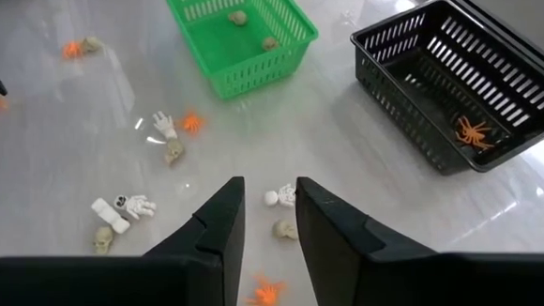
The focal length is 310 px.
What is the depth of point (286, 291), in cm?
23.0
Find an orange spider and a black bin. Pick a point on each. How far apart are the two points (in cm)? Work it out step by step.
Orange spider: pixel (473, 136), depth ≈ 27.5 cm
Black bin: pixel (444, 75), depth ≈ 31.2 cm
Gap in the image plane ≈ 6.4 cm
Depth gap = 31.2 - 27.5 = 3.7 cm
Distance = sqrt(gap in the image plane^2 + depth gap^2) = sqrt(6.4^2 + 3.7^2) = 7.4 cm
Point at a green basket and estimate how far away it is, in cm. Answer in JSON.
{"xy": [240, 68], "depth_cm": 27.1}
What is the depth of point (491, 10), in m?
0.344
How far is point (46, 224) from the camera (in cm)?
26.5
